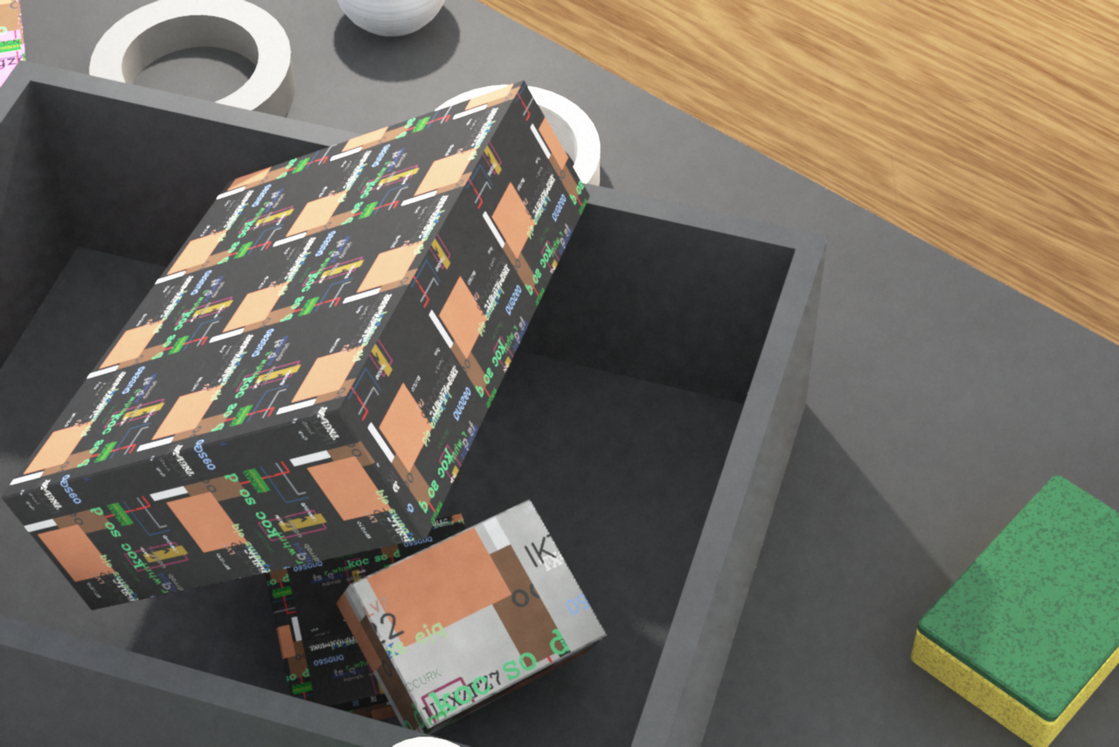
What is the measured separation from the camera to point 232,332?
0.82 metres

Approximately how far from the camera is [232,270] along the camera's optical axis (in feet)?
2.86

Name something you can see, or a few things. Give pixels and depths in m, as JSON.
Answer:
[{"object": "box", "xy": [309, 359], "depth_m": 0.762}]

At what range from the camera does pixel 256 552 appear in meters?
0.78

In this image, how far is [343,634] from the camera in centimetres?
89.0

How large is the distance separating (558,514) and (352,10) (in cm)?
34.7

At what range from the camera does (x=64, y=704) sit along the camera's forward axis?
0.80 m

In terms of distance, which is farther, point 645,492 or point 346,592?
point 645,492

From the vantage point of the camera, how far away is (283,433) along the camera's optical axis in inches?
28.76

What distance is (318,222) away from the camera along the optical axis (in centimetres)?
86.8

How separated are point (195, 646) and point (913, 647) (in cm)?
32.0

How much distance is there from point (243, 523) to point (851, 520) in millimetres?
318

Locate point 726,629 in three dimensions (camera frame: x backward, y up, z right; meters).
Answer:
(-0.875, -0.110, 0.072)

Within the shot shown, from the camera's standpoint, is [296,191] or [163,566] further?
[296,191]

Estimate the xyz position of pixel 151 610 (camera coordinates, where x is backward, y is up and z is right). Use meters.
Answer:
(-0.926, -0.107, -0.185)

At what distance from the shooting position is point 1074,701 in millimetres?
868

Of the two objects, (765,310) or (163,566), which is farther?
(765,310)

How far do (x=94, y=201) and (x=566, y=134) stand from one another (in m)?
0.25
